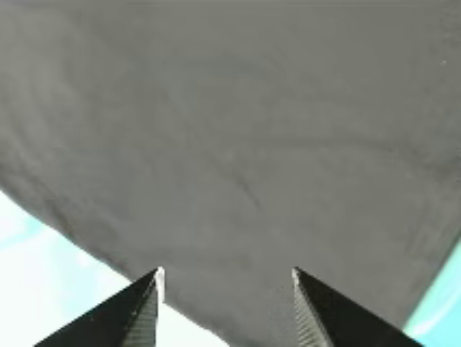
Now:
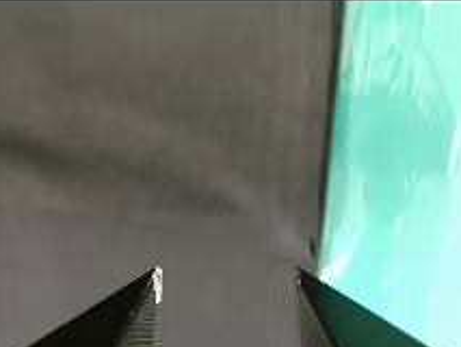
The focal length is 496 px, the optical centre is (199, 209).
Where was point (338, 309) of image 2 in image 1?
on the gripper
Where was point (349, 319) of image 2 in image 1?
on the gripper
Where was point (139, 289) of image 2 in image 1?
on the gripper
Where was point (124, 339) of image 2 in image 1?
on the gripper
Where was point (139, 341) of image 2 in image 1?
on the gripper
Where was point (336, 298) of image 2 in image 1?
on the gripper
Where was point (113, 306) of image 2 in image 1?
on the gripper
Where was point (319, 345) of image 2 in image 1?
on the gripper
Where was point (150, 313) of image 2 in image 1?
on the gripper
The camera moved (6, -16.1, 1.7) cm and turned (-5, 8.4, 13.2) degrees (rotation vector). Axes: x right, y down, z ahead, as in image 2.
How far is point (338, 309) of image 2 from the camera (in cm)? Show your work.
In image 1: it moves with the camera, so can't triangulate
Depth by eye ≈ 12.8 cm
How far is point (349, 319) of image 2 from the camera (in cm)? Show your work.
In image 1: it moves with the camera, so can't triangulate
Depth by eye ≈ 12.2 cm
